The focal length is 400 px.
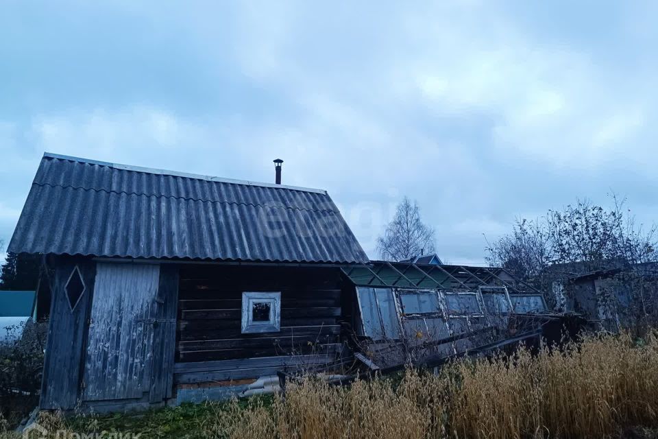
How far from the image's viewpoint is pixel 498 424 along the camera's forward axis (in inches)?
156

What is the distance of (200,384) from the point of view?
7488 millimetres

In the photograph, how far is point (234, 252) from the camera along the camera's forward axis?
781 cm

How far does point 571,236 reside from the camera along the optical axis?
1503 centimetres

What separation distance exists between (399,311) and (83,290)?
7013mm

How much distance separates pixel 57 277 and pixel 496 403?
698cm

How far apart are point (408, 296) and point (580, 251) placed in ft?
28.2

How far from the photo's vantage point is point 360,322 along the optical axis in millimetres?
9750

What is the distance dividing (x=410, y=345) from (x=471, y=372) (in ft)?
11.9

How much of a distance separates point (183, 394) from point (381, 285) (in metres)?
5.64

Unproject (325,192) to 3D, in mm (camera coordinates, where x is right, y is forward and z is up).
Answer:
(-109, 11453, 784)

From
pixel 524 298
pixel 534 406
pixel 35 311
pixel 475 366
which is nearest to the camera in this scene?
pixel 534 406

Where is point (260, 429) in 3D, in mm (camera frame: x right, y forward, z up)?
(-618, 3584, -1903)

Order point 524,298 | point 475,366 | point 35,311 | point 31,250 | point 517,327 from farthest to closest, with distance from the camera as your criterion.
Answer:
point 35,311 > point 524,298 > point 517,327 > point 31,250 > point 475,366

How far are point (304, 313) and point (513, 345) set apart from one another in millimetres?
4279

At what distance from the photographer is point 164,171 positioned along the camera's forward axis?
31.8 ft

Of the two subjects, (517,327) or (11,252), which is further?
(517,327)

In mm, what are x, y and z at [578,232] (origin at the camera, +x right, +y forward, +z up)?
(9310, 14781, -499)

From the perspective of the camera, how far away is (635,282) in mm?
11750

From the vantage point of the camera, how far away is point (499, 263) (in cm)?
1892

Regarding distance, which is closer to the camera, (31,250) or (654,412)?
(654,412)

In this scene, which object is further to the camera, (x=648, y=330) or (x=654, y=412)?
(x=648, y=330)

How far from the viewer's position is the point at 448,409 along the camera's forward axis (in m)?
4.25
